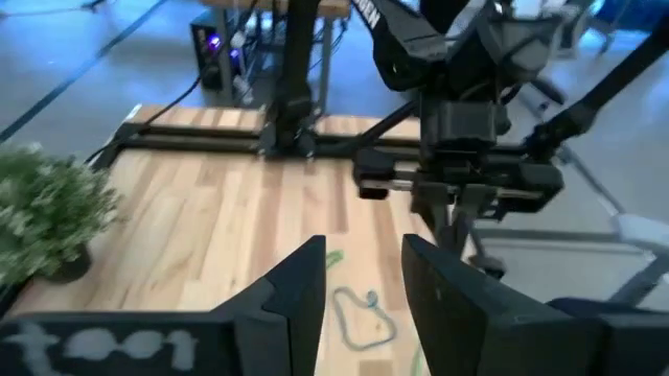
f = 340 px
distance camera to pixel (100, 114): 230 cm
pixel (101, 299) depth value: 49 cm
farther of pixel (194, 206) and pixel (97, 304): pixel (194, 206)
